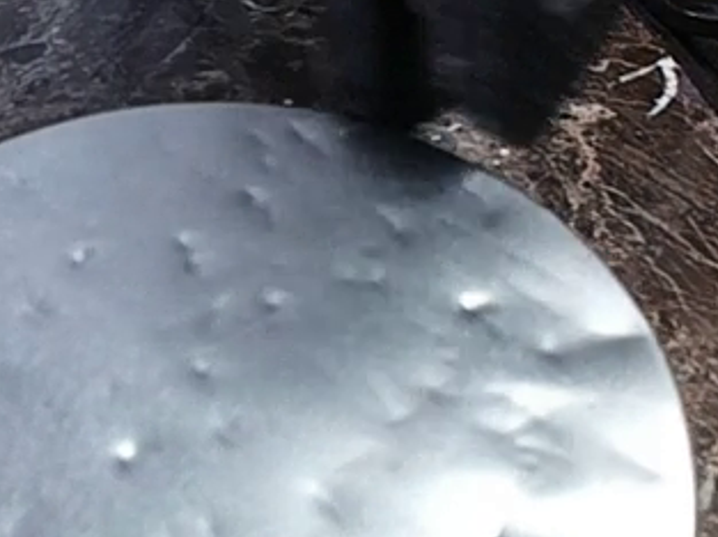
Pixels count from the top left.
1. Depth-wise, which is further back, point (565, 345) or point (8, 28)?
Of point (565, 345) and point (8, 28), the more remote from the camera is point (8, 28).
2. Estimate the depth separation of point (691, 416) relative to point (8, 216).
The distance from the camera to point (691, 416) minus the distance to point (8, 216) comes out to 8.2 cm.
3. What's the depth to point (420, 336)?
The scene depth at point (420, 336) is 6.3 cm.
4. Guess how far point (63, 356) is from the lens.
Point (63, 356) is at a depth of 5.8 cm.
